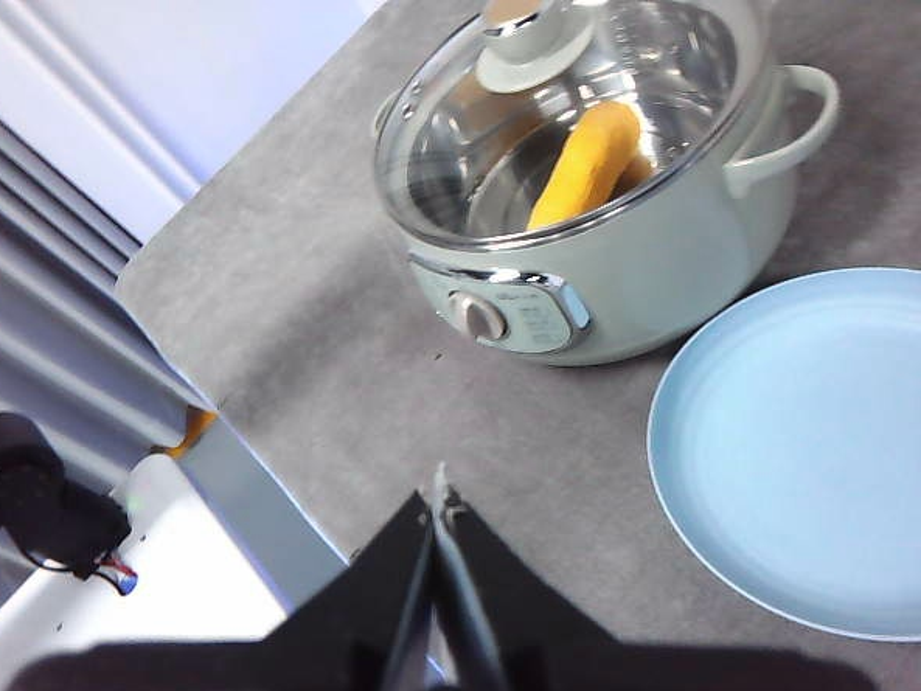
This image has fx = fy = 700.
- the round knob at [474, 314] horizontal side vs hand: right
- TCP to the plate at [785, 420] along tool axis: 229 mm
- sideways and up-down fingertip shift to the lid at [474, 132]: right: 28 mm, then up: 50 mm
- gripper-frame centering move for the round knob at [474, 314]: right: 23 mm, then down: 45 mm
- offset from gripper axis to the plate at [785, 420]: right: 189 mm, then down: 90 mm
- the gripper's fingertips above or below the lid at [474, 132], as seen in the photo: below
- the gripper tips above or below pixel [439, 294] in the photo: below
